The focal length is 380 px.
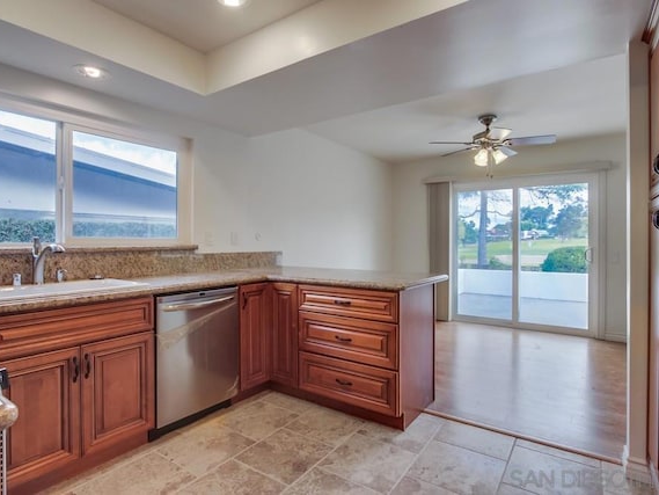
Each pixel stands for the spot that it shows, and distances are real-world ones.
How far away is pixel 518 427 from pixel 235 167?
9.53 ft

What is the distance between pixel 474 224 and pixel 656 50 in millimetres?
3968

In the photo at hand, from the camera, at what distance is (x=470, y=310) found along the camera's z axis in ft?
18.4

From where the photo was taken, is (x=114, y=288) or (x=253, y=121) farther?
(x=253, y=121)

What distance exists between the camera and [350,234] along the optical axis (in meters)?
5.13

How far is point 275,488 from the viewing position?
1.79m

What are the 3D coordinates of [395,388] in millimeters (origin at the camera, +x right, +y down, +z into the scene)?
(394, 850, 2317)

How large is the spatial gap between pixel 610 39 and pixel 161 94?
8.33 feet

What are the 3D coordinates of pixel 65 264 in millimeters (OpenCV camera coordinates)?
(-1629, 107, 2305)

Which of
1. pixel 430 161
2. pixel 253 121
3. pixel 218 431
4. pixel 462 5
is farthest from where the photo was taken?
pixel 430 161

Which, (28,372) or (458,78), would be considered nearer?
(28,372)

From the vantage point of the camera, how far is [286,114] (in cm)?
292

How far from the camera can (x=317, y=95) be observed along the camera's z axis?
2573 millimetres

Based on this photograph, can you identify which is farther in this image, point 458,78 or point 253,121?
point 253,121

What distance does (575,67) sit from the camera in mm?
2751

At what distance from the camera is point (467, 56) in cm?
203

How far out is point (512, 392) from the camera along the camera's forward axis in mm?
2970

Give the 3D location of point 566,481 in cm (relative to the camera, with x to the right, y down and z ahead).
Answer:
(114, 112, 188)

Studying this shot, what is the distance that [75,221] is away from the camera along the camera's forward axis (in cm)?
243

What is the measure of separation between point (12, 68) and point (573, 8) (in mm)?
2823

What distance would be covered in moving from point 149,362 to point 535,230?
4.85 metres

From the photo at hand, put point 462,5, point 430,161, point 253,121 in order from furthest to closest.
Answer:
1. point 430,161
2. point 253,121
3. point 462,5

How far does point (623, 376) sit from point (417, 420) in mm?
2140
